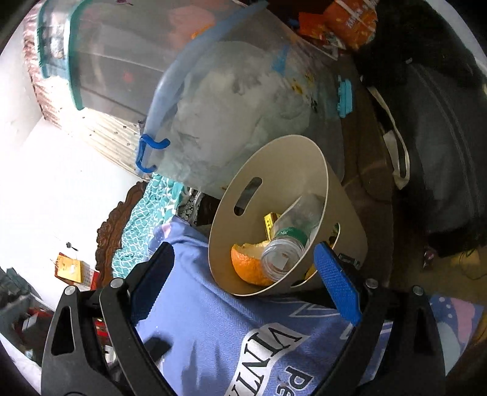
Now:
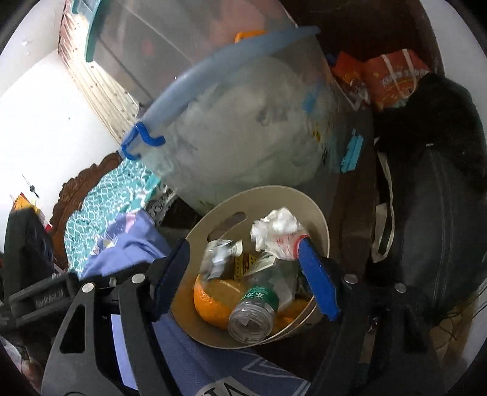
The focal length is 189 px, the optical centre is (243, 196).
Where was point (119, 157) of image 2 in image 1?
[141, 187]
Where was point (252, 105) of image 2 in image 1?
[224, 82]
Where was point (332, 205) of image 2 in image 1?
[343, 150]
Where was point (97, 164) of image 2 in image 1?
[123, 200]
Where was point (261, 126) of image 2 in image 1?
[239, 96]
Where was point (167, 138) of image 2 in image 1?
[171, 139]
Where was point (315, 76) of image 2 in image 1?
[277, 42]
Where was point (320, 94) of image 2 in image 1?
[288, 55]
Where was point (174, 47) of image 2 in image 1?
[148, 67]
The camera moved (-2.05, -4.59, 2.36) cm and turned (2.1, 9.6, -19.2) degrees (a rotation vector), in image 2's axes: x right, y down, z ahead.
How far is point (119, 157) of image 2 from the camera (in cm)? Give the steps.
In image 1: (141, 187)
Lens distortion: too large to triangulate
Depth by eye ≈ 200.6 cm
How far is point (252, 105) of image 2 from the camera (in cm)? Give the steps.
In image 1: (224, 82)
Lens distortion: too large to triangulate
Depth by eye ≈ 19.5 cm
